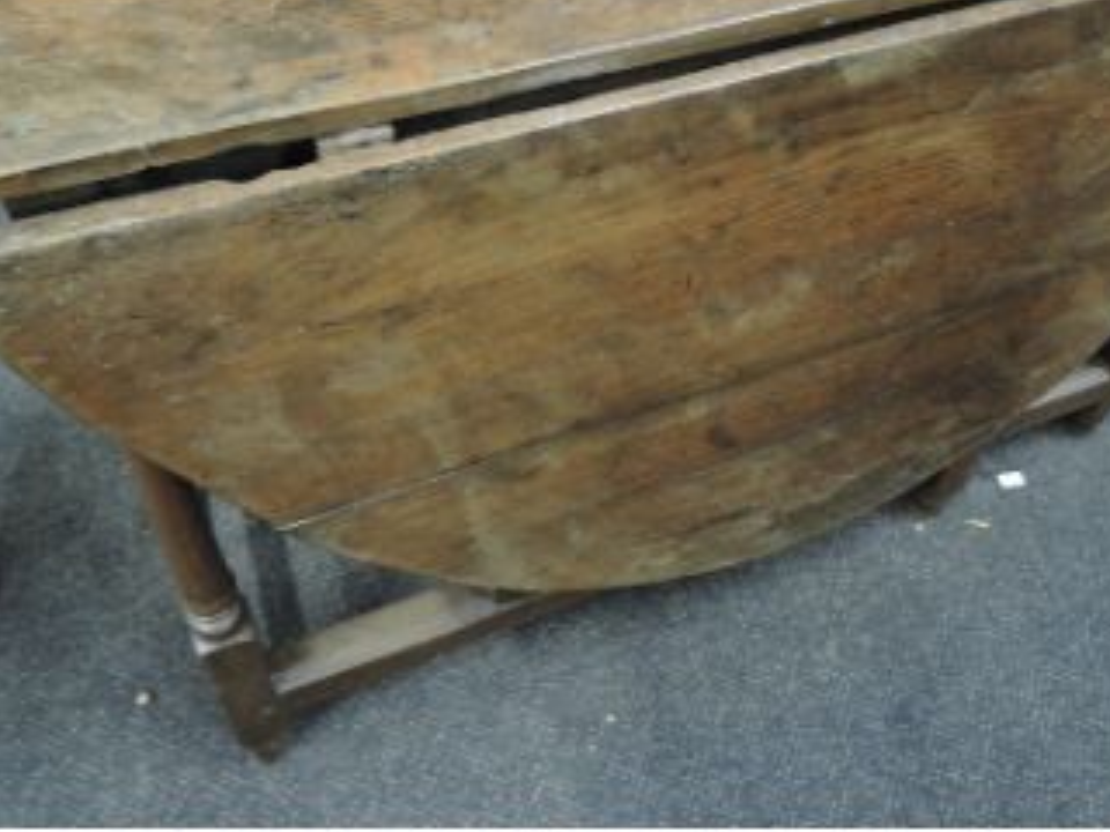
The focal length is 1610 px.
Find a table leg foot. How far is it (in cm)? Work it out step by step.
Position in the image: (213, 608)
Edges: (137, 455), (272, 757)
Apparent span = √((272 - 137)² + (757 - 455)²) = 331 px
Physical span ≈ 29.7 cm
Distance from the camera = focal length × physical span / apparent span = 1610 × 29.7 / 331 = 144.5 cm
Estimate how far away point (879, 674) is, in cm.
165.3
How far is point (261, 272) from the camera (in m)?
1.201
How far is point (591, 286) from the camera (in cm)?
131.0
